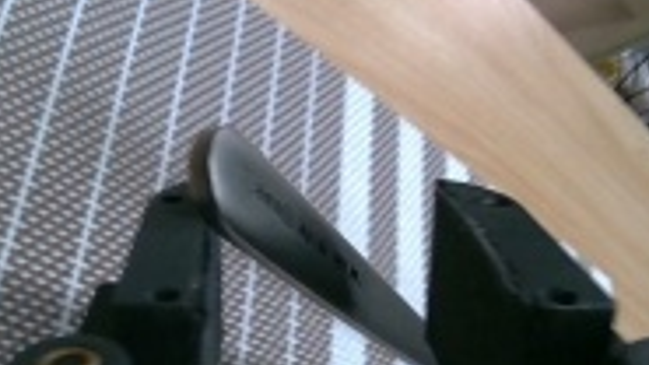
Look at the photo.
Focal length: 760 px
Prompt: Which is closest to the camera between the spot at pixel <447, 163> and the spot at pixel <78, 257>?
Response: spot at pixel <78, 257>

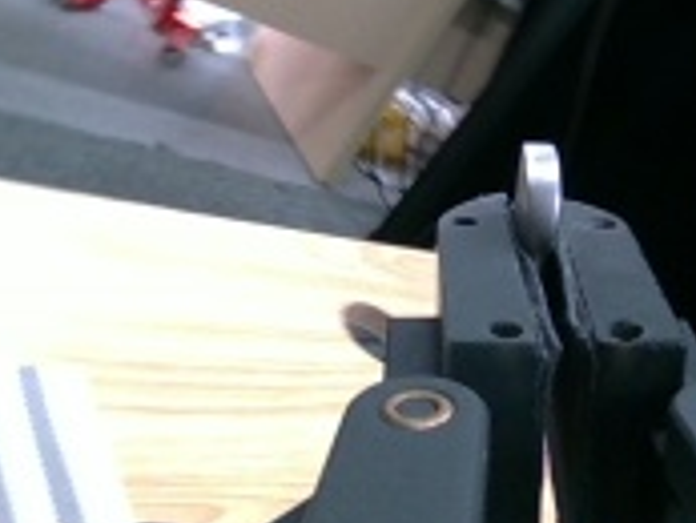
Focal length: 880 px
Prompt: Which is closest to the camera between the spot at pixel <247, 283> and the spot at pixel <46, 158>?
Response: spot at pixel <247, 283>

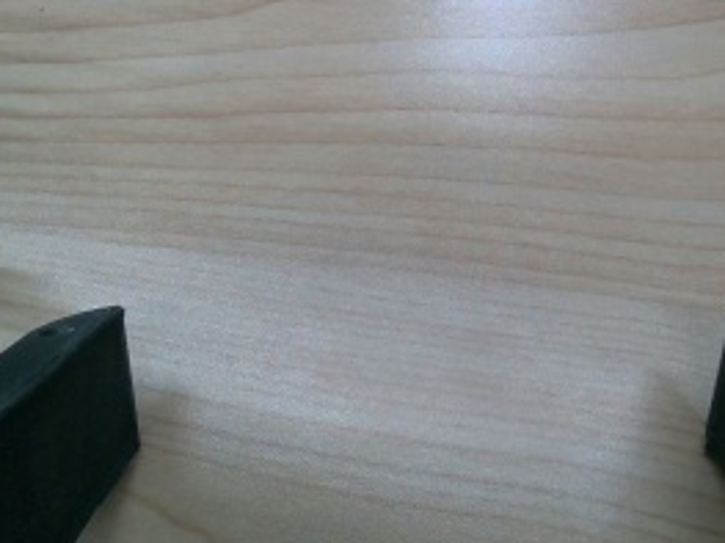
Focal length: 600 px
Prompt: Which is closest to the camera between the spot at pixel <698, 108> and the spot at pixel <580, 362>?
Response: spot at pixel <580, 362>

